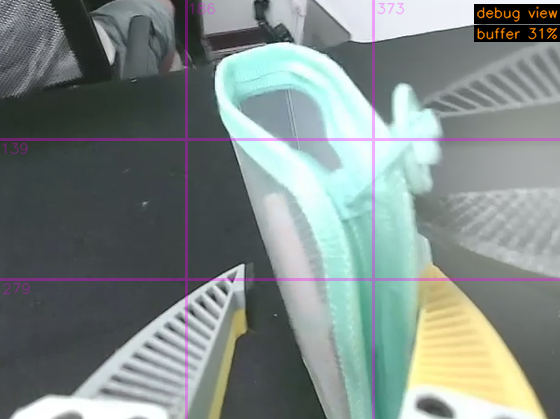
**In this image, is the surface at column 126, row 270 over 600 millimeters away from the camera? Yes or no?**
no

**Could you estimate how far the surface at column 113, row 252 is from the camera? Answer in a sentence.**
The camera is separated from the surface at column 113, row 252 by 328 millimeters.

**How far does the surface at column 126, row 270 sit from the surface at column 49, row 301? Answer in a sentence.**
Measured point to point, the surface at column 49, row 301 and the surface at column 126, row 270 are 55 millimeters apart.

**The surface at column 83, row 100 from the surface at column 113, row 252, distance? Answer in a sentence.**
The segment joining the surface at column 83, row 100 and the surface at column 113, row 252 has a length of 184 millimeters.

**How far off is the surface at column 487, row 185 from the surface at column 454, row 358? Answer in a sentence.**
The 3D distance between the surface at column 454, row 358 and the surface at column 487, row 185 comes to 350 millimeters.

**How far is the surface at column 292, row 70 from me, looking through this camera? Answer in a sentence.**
The camera sees the surface at column 292, row 70 at a depth of 131 millimeters.

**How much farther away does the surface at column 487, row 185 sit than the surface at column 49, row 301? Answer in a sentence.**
Depth-wise, the surface at column 487, row 185 exceeds the surface at column 49, row 301 by 90 millimeters.

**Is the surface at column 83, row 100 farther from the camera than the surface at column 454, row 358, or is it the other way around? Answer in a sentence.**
From the camera's viewpoint, the farther of the surface at column 83, row 100 and the surface at column 454, row 358 is the surface at column 83, row 100.

